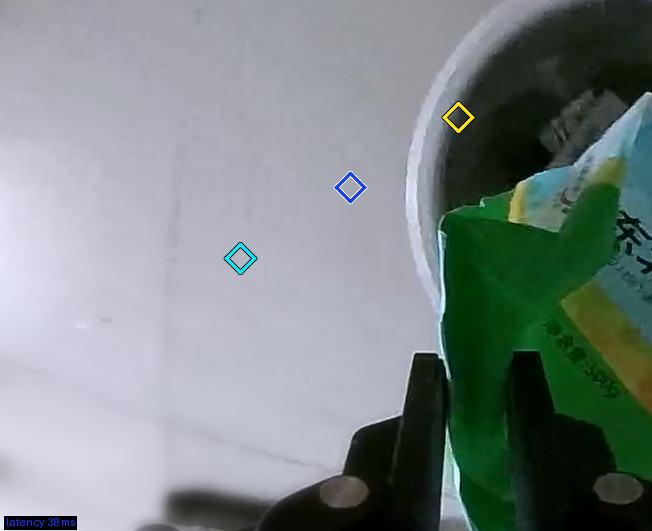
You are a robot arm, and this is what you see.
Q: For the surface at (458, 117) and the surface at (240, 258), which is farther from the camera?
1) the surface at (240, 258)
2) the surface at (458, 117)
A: 1
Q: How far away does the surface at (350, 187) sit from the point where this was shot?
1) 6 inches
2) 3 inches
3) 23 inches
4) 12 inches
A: 3
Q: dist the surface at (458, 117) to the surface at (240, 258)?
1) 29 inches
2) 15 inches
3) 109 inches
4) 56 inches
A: 2
